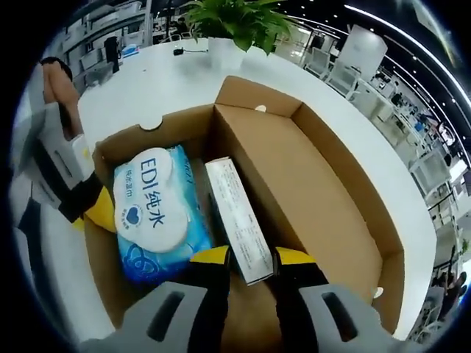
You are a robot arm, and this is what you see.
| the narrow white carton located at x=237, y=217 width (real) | 2.7 centimetres |
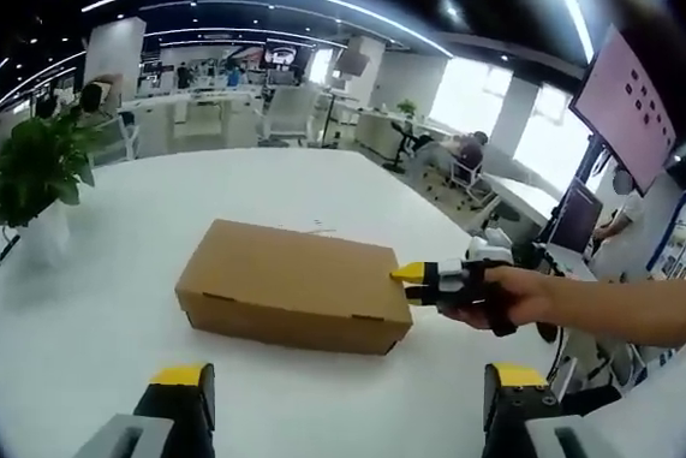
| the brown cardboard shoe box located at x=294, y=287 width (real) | 17.3 centimetres |
